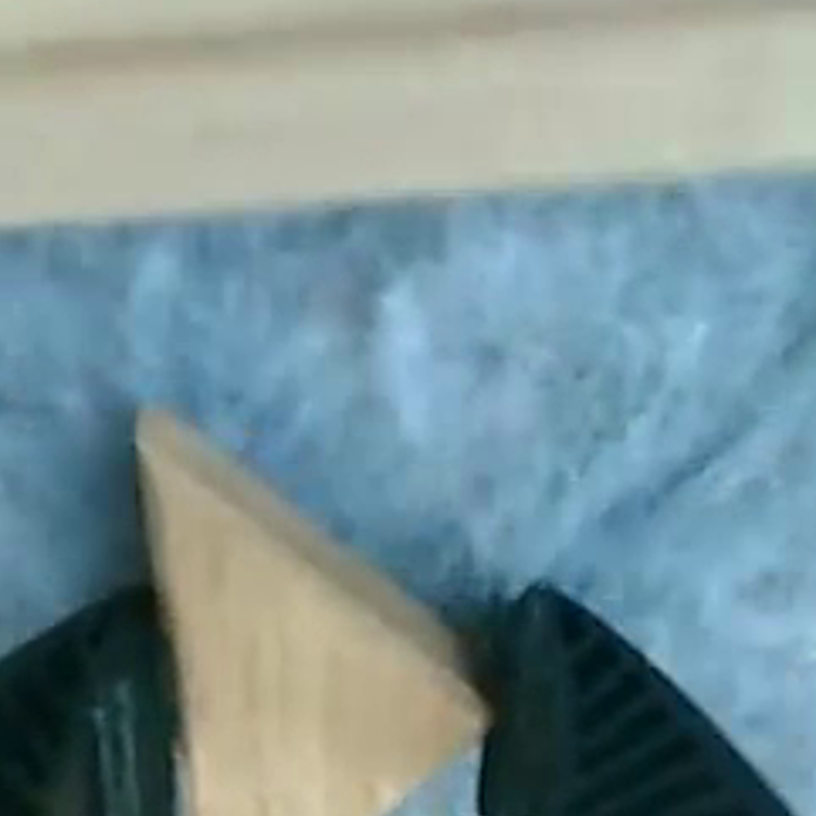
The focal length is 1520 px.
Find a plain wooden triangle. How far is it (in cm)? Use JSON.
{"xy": [330, 695], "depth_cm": 11.0}
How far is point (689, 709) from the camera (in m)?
0.104
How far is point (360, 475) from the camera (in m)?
0.110
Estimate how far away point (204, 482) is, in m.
0.106
